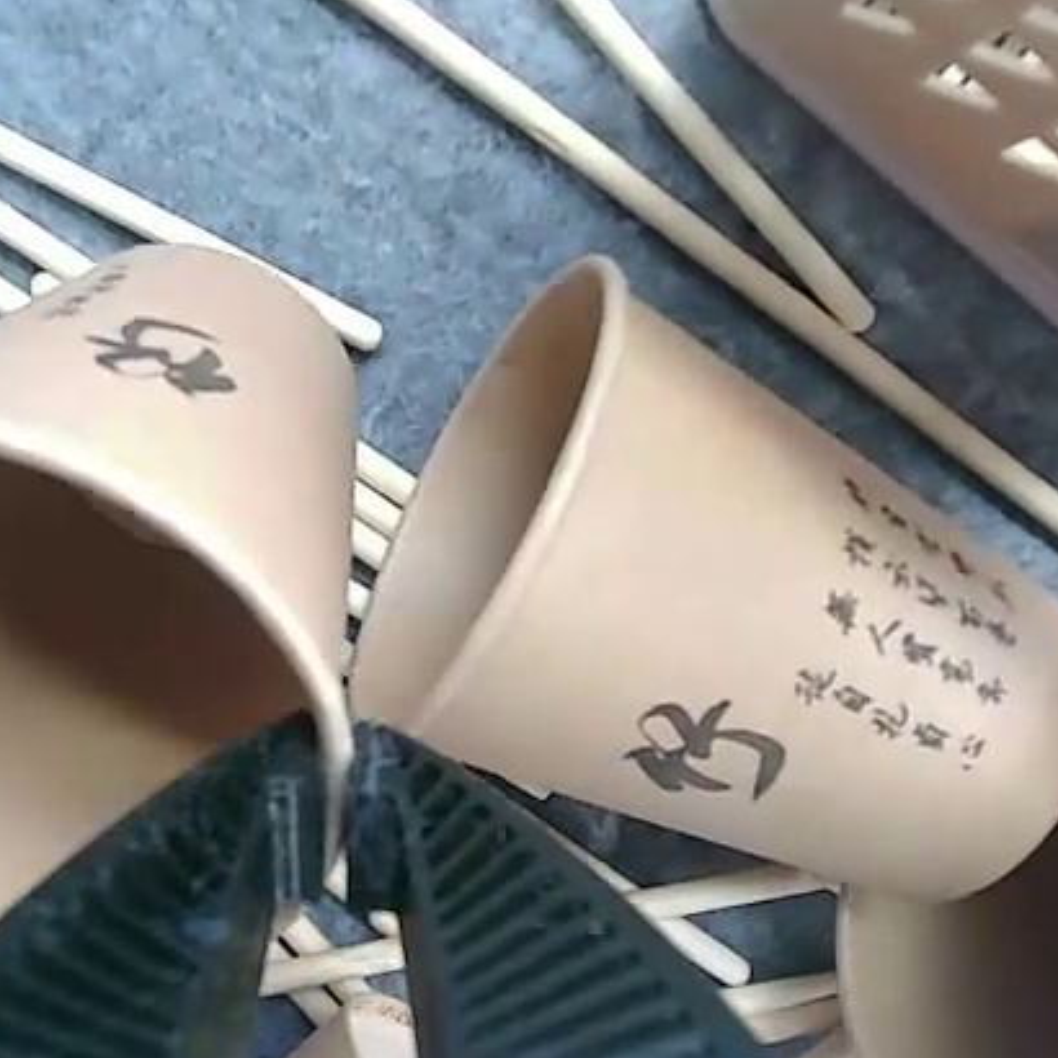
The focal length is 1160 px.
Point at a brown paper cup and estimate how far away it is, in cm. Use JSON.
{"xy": [659, 607], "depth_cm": 13.4}
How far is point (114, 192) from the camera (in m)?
0.196
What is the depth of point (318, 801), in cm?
11.7
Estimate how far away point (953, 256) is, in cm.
19.7
